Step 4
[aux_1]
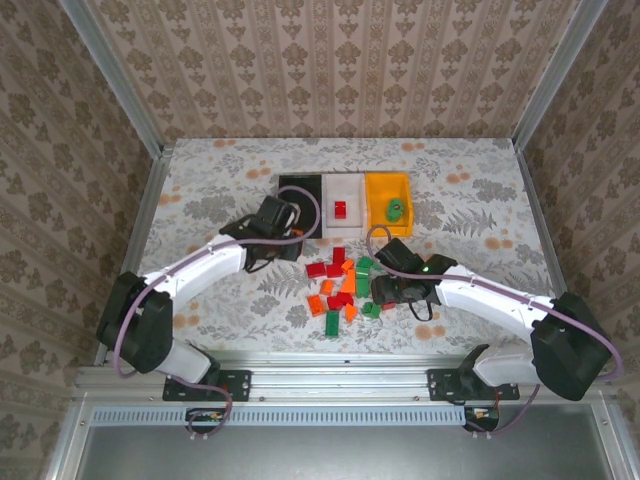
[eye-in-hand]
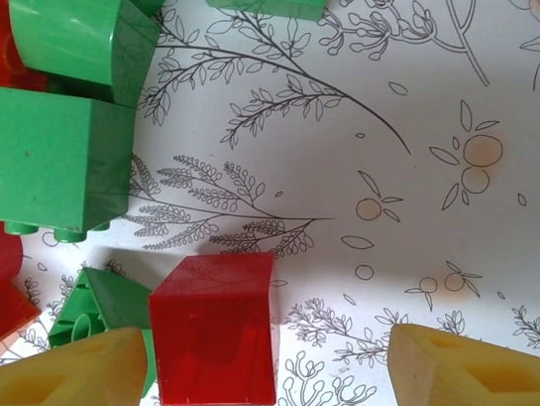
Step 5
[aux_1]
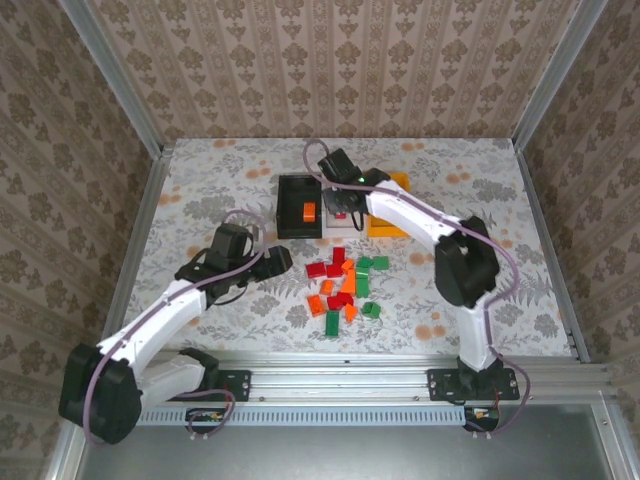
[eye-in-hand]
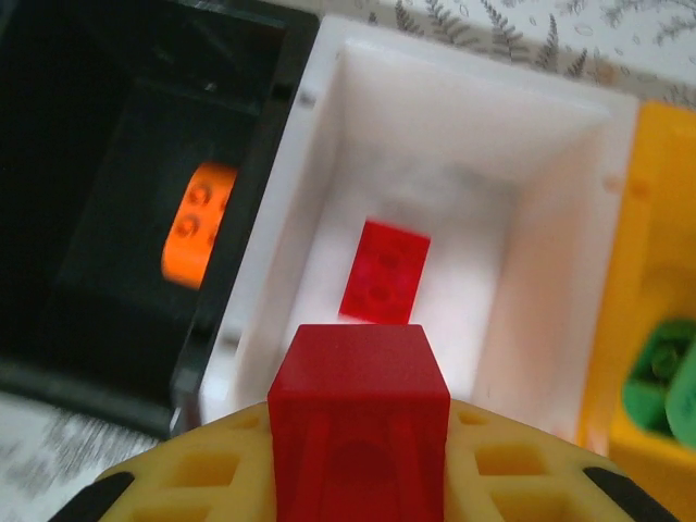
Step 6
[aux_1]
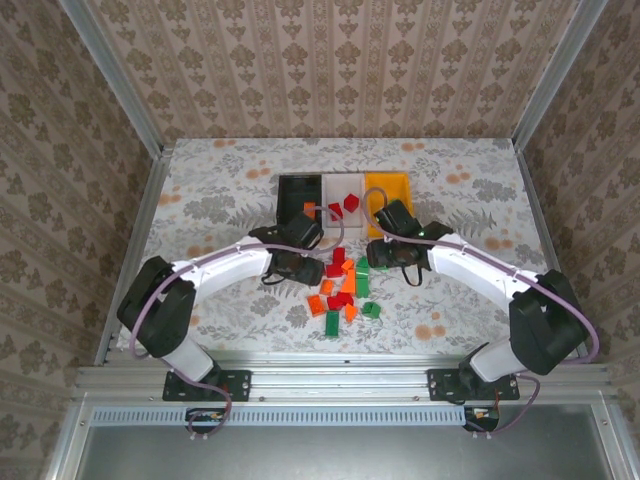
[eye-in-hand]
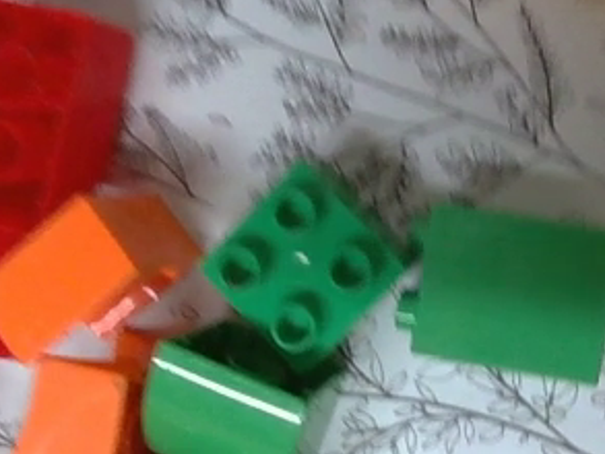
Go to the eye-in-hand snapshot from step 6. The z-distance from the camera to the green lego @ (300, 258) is 16.4 centimetres.
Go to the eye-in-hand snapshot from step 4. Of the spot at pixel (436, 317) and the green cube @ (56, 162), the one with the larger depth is the spot at pixel (436, 317).
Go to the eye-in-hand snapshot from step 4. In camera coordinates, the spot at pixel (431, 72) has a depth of 12.8 centimetres.
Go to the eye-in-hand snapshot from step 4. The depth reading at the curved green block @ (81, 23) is 10.2 centimetres.
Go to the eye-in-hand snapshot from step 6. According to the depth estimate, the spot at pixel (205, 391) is 15.9 centimetres from the camera.
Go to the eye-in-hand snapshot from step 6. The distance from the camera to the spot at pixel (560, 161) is 16.8 centimetres.
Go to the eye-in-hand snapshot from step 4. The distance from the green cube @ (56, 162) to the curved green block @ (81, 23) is 3.8 centimetres.
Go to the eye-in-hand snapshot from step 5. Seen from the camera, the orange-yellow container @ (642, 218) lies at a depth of 14.4 centimetres.
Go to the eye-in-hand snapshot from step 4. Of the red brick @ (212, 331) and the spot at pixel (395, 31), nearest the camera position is the red brick @ (212, 331).
